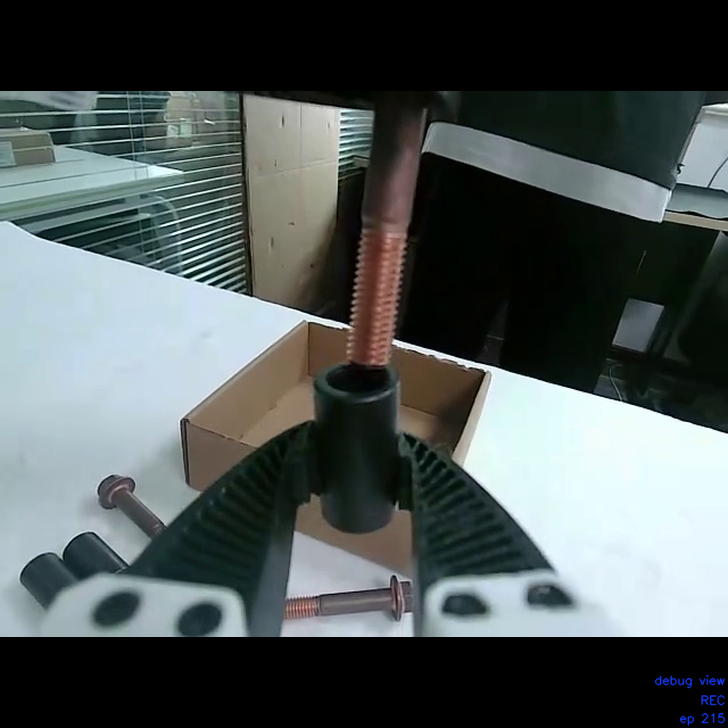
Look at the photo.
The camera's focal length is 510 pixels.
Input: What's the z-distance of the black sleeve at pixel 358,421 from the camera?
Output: around 4.7 in
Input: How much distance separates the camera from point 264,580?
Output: around 3.3 in
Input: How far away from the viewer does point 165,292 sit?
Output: around 21.1 in
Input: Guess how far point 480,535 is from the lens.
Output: around 3.7 in
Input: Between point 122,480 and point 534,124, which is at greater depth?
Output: point 534,124
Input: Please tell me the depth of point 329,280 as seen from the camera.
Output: around 58.2 in
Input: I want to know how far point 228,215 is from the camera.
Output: around 43.2 in
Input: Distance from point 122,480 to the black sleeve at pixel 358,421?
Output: around 8.9 in
